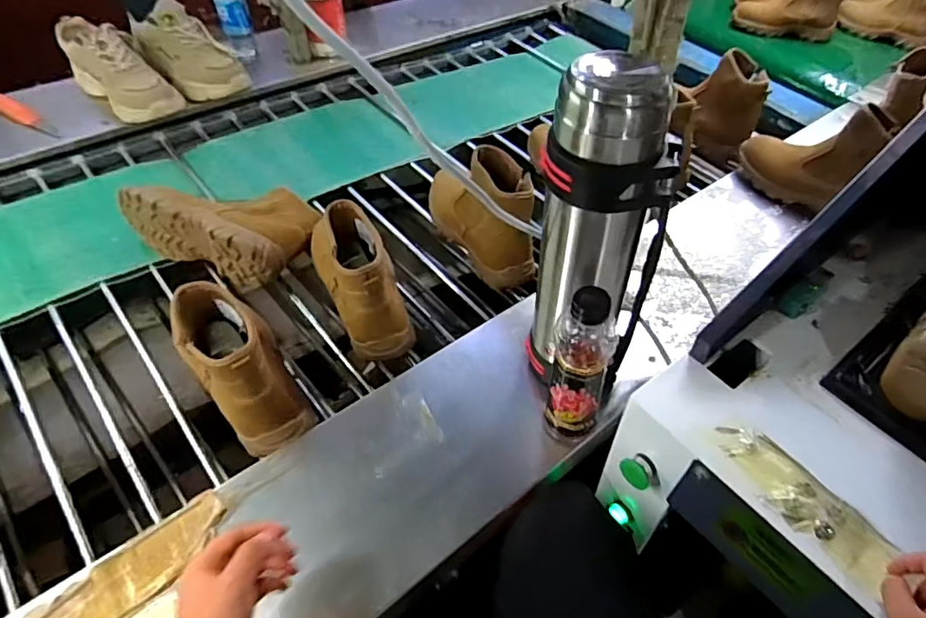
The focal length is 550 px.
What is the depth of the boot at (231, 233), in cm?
88.9
